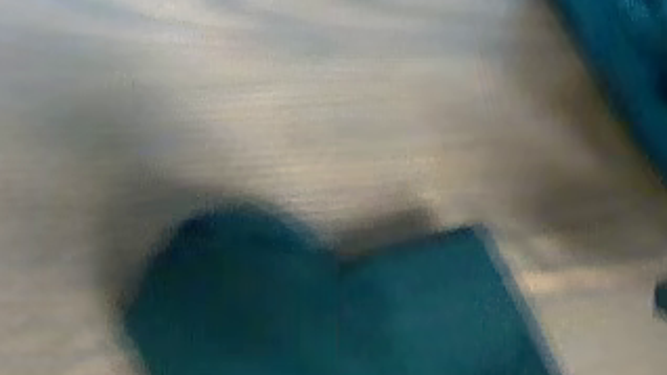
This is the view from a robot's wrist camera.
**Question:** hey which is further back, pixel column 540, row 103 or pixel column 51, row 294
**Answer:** Farther: pixel column 540, row 103

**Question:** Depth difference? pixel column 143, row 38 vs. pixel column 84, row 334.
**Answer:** It's 3.5 in deeper.

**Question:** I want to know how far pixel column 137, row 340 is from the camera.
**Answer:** I'd estimate 12.8 in.

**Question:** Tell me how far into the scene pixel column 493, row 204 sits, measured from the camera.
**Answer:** About 18.0 in from the camera.

